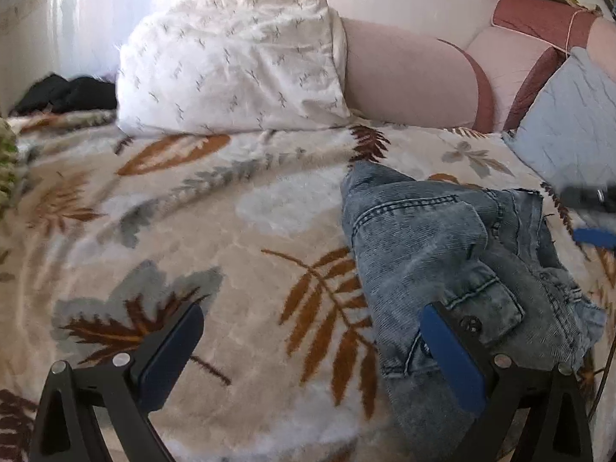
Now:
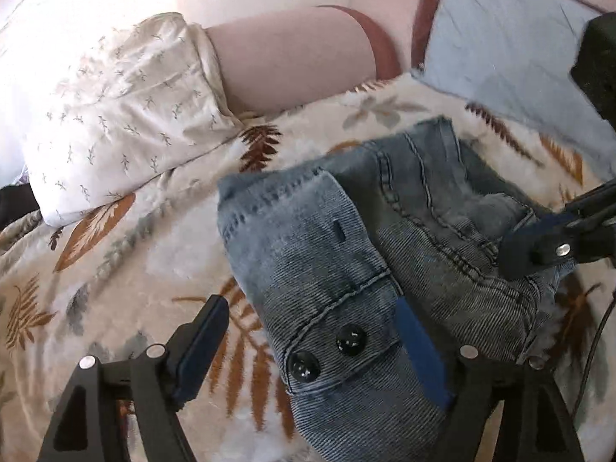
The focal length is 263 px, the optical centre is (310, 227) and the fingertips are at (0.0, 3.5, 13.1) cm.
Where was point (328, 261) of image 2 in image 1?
[454, 271]
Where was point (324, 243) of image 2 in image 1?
[458, 256]
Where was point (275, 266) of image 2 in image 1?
[419, 260]
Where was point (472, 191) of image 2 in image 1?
[537, 259]
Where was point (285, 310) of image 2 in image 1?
[415, 297]
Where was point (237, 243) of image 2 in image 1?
[379, 227]
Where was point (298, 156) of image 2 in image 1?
[404, 168]
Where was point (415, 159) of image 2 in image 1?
[515, 218]
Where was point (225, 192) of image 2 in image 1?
[366, 176]
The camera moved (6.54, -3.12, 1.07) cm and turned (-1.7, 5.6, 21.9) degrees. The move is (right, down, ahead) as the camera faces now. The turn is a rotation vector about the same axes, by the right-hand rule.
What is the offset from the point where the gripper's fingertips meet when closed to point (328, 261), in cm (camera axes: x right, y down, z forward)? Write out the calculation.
Match in image 1: (454, 271)
Lens distortion: too large to triangulate
Depth ≈ 12.9 cm
Right of the camera = (x - centre x) · depth / focal length = (328 - 310) · 12.9 / 263 = 0.9 cm
Down from the camera = (y - centre y) · depth / focal length = (261 - 227) · 12.9 / 263 = 1.7 cm
From the fingertips = (right, down, depth) - fingertips = (0.9, 1.7, 12.9) - (0.0, 3.5, 13.1) = (0.9, -1.8, -0.2) cm
Between the fingers? maybe
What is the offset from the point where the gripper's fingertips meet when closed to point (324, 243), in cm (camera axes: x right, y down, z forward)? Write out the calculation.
Match in image 1: (458, 256)
Lens distortion: too large to triangulate
Depth ≈ 13.5 cm
Right of the camera = (x - centre x) · depth / focal length = (324 - 310) · 13.5 / 263 = 0.7 cm
Down from the camera = (y - centre y) · depth / focal length = (243 - 227) · 13.5 / 263 = 0.8 cm
From the fingertips = (right, down, depth) - fingertips = (0.7, 0.8, 13.5) - (0.0, 3.5, 13.1) = (0.7, -2.7, 0.4) cm
Between the fingers? no
